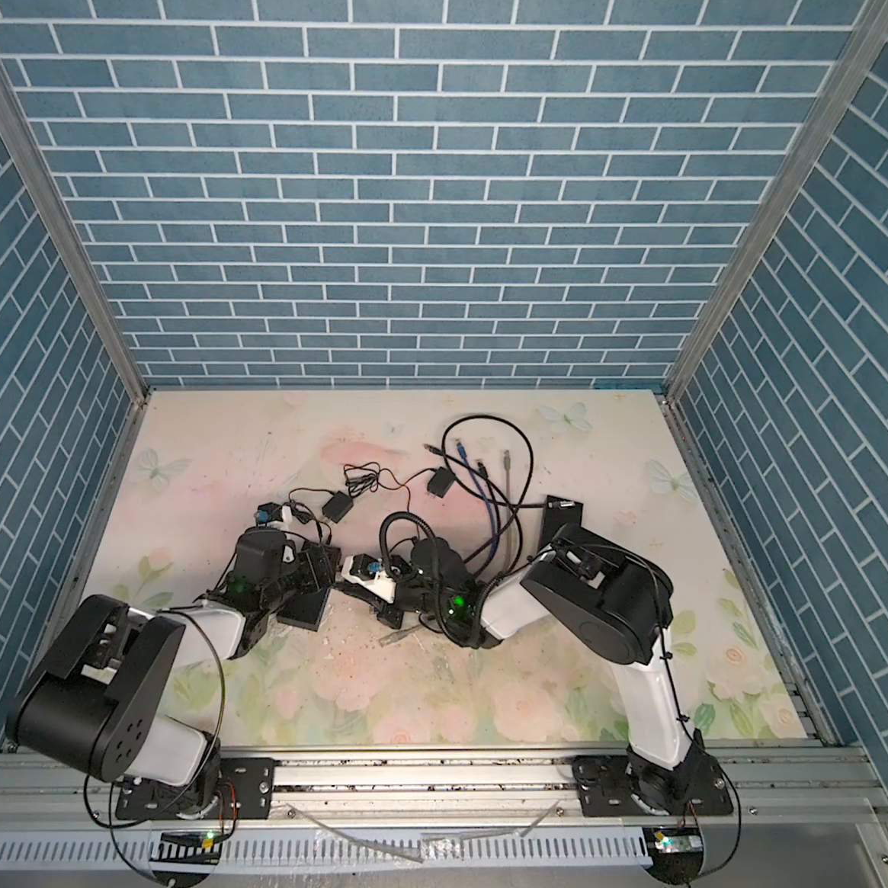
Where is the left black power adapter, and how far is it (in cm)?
(340, 505), 103.0 cm
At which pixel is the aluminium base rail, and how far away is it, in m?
(270, 818), 0.733 m
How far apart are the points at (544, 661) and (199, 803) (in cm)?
51.7
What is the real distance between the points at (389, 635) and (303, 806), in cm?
25.4
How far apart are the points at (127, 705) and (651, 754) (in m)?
0.568
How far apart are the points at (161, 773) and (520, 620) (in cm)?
43.0
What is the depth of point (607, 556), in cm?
57.7
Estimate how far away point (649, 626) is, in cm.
55.0
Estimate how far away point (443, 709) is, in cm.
82.3
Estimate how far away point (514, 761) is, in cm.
78.8
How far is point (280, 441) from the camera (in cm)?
115.2
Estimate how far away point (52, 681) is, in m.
0.457
